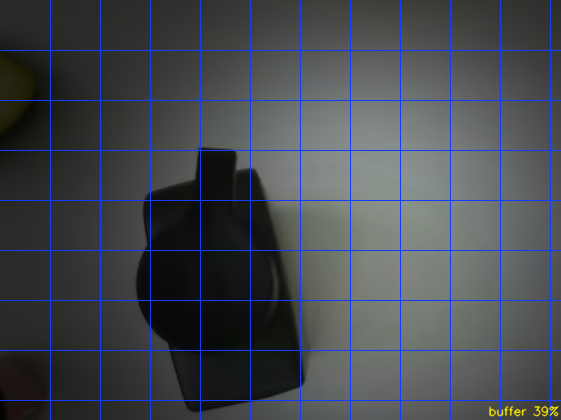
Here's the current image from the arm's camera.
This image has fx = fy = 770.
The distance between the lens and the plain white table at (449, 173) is 0.31 m.
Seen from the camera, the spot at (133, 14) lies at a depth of 0.32 m.
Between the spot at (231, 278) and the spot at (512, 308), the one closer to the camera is the spot at (231, 278).
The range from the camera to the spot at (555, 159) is 0.31 m.
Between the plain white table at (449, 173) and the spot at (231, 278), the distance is 0.16 m.
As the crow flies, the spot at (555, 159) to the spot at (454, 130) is 0.04 m.
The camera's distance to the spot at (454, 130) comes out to 0.31 m.
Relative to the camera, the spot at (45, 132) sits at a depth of 0.32 m.
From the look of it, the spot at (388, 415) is 0.30 m from the camera.
